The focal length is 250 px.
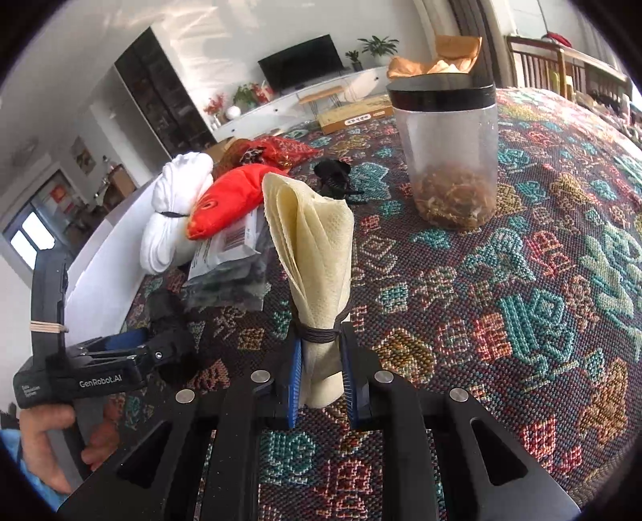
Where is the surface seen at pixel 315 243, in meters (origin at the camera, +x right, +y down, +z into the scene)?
(-0.001, -0.009, 0.103)

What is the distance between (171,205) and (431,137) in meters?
0.262

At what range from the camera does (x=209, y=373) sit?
0.180 metres

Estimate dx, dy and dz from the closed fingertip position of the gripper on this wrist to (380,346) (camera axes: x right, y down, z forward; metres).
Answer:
(0.039, 0.015, 0.019)

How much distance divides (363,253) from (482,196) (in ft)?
0.365

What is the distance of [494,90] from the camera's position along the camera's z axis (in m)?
0.100

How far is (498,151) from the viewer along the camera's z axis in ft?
0.747

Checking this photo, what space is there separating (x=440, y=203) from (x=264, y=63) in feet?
9.807

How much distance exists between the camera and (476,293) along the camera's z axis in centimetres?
14.2

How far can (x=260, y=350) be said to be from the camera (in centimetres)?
17.9

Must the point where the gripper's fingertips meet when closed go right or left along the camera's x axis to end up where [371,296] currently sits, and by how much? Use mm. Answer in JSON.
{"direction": "right", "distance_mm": 38}

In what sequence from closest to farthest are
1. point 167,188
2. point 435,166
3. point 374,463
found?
point 374,463
point 435,166
point 167,188

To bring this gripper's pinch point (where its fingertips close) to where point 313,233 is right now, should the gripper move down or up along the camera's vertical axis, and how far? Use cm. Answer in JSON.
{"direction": "up", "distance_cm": 5.0}

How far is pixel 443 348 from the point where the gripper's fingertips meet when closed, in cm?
7.7

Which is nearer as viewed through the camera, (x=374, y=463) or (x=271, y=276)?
(x=374, y=463)

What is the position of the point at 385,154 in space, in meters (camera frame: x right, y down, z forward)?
(0.092, -0.150, 0.303)

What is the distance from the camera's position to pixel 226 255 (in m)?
0.220

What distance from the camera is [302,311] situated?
0.352 feet

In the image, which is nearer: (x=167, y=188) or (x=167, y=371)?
(x=167, y=371)

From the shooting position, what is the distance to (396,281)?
176mm

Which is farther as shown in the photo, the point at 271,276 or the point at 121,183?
the point at 121,183

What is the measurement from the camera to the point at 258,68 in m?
2.120

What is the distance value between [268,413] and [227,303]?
178 mm

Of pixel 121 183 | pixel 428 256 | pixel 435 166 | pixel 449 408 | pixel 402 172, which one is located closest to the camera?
pixel 449 408

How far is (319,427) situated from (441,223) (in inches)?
7.04

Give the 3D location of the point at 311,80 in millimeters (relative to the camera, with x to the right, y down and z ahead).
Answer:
(-68, -2076, 2214)

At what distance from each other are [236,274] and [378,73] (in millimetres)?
2794
